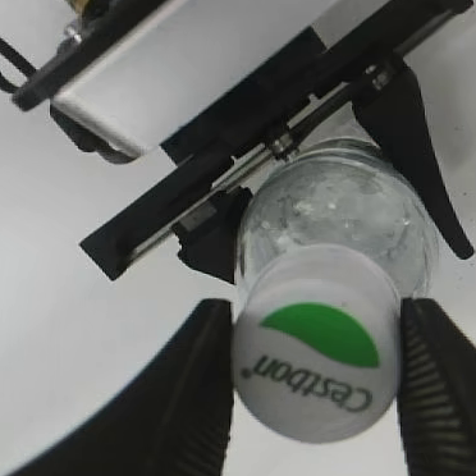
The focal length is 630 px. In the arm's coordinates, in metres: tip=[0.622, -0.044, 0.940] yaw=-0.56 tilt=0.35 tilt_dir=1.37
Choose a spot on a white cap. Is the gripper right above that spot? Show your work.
White cap: pixel (316, 364)
Spot straight below the gripper: (318, 346)
Error right in the picture ~ 0.002 m
Error up in the picture ~ 0.004 m
Picture right, in the arm's axes = (cos(yaw), sin(yaw)) = (cos(-0.56), sin(-0.56)) = (0.847, -0.531)
Picture up, in the arm's axes = (-sin(yaw), cos(yaw)) = (0.531, 0.847)
Move = error right * picture right + error up * picture up = 0.002 * (0.847, -0.531) + 0.004 * (0.531, 0.847) = (0.004, 0.002) m
Goal = tip + move = (0.622, -0.044) + (0.004, 0.002) = (0.626, -0.042) m
Distance to move = sqrt(0.004**2 + 0.002**2) = 0.004 m
Lined up (within 0.02 m)? 0.004 < 0.02, so yes
